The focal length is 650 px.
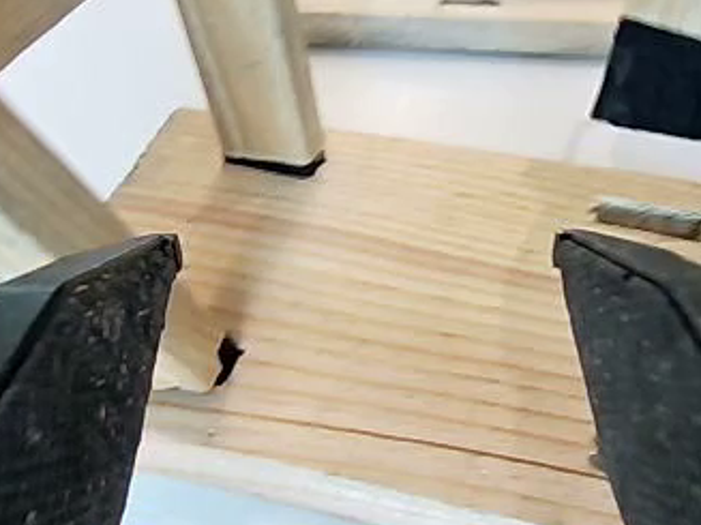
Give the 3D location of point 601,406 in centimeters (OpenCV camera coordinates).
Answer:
(3.3, 1.9, 8.7)

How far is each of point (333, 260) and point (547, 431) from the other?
0.083m

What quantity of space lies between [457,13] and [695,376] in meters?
0.271

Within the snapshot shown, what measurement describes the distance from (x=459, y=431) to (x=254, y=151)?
4.78 inches

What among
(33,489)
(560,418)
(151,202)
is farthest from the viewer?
(151,202)

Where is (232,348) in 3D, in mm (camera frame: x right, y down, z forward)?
(-34, 25, 190)

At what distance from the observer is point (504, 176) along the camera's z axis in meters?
0.238

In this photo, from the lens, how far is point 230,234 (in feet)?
0.735

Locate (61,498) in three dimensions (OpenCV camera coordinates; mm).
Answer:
(-29, 23, 67)

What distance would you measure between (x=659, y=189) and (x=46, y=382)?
21.6 centimetres

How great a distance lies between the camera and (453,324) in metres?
0.198

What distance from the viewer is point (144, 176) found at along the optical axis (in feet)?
0.788

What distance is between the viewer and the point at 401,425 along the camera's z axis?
0.581 ft

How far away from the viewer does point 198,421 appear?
0.179 metres

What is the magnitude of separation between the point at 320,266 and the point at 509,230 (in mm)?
66

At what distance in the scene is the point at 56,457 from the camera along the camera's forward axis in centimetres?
6.7

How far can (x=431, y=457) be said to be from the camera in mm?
171

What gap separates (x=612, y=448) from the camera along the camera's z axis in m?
0.084

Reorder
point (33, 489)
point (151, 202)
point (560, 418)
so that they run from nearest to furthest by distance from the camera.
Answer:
point (33, 489) → point (560, 418) → point (151, 202)

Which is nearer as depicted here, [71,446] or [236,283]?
[71,446]

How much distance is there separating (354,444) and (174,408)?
5.0cm

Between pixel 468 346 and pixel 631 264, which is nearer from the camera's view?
pixel 631 264

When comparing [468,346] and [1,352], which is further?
[468,346]
